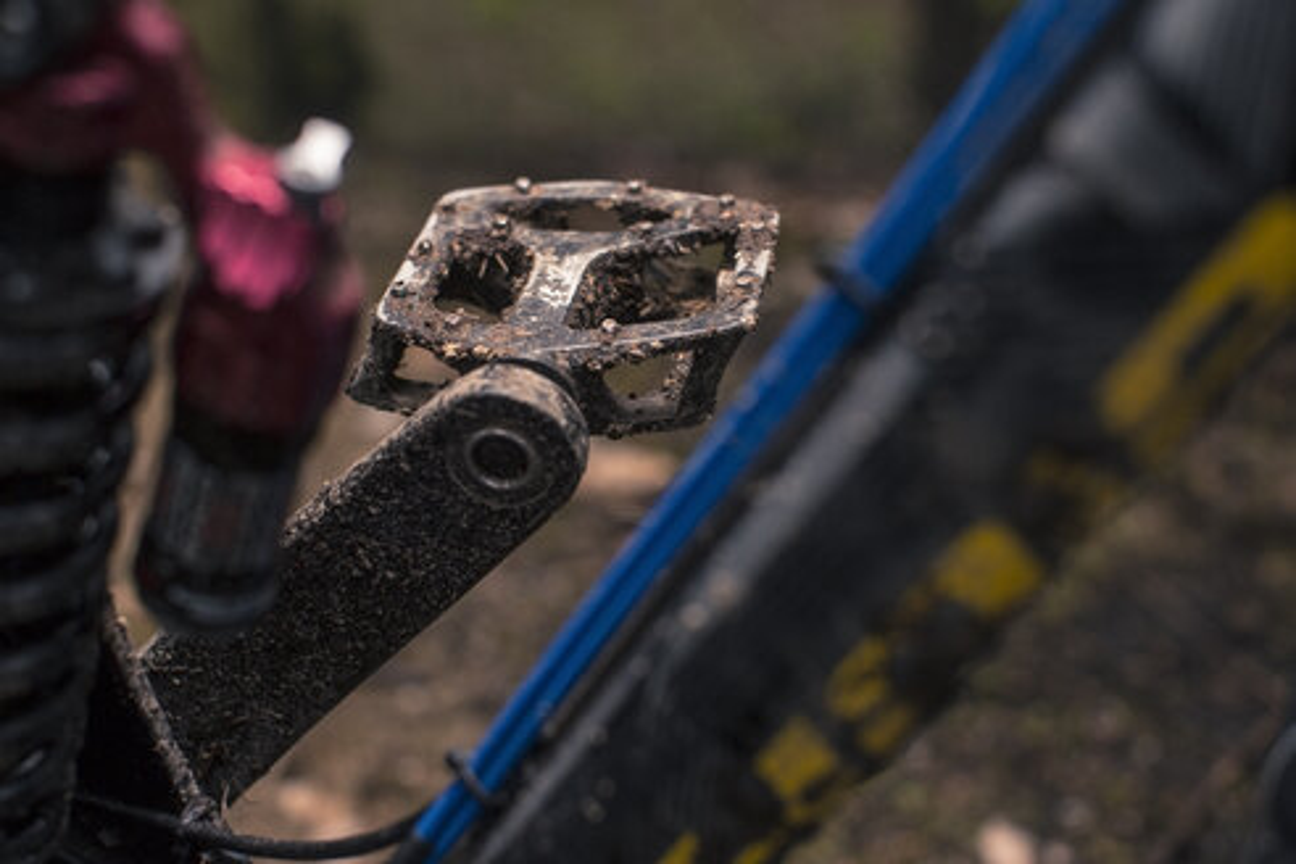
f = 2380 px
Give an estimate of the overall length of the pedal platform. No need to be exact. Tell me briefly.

I'd put the pedal platform at 10cm.

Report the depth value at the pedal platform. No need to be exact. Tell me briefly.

Somewhere near 59cm.

